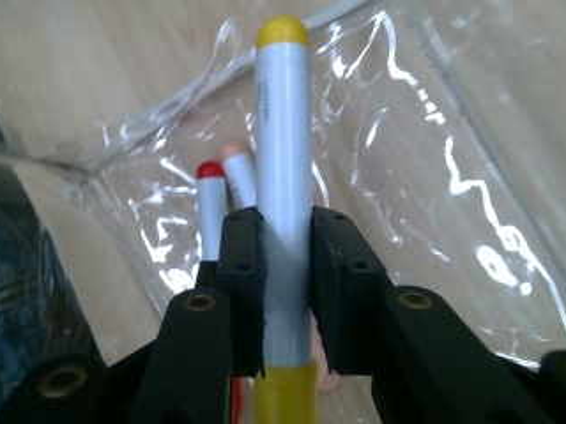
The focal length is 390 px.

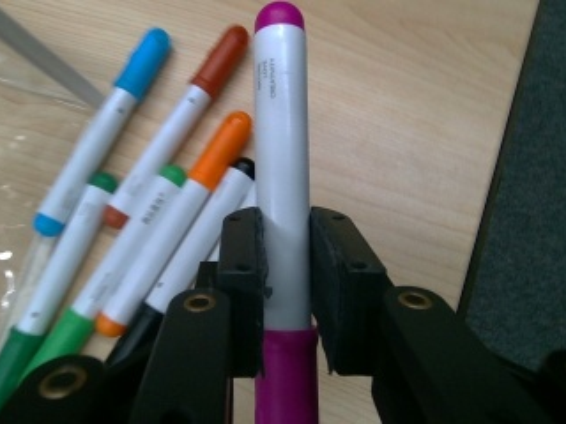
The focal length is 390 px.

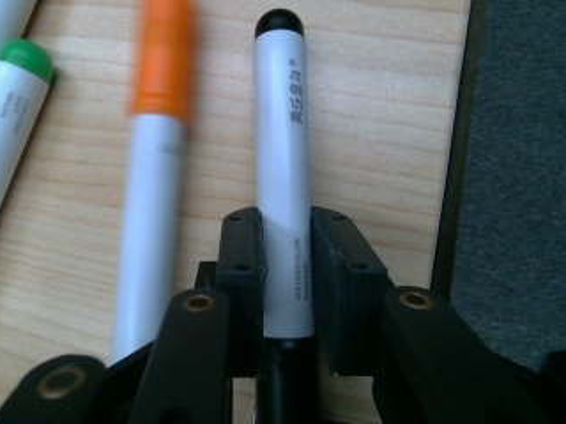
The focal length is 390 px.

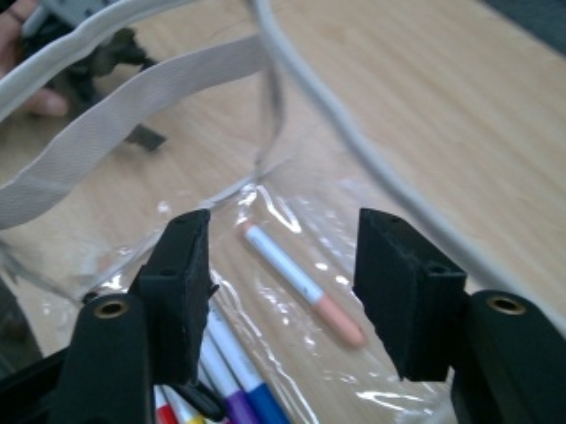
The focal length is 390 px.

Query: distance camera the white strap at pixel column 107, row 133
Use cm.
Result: 20.1
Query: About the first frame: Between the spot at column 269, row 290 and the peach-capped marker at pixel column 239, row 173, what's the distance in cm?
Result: 10.4
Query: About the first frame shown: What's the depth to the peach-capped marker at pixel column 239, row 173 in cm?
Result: 19.9
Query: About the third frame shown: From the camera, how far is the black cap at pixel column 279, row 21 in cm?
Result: 9.0
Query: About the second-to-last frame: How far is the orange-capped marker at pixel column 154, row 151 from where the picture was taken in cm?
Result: 10.6
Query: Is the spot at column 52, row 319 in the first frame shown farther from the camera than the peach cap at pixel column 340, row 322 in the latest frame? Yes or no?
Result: No.
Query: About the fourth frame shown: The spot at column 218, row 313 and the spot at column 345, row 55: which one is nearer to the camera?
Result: spot at column 218, row 313
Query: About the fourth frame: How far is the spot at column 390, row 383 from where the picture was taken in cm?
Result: 29.1
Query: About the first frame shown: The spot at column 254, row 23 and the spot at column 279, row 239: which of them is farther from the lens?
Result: spot at column 254, row 23
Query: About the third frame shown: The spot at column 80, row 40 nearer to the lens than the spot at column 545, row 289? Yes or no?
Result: Yes.
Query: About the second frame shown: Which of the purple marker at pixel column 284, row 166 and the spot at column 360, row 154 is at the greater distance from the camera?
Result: spot at column 360, row 154
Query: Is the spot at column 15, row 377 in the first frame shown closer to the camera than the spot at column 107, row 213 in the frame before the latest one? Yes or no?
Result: No.
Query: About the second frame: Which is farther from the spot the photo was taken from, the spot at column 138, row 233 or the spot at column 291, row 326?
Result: spot at column 138, row 233
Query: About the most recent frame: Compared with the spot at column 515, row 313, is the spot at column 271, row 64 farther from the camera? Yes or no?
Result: Yes.
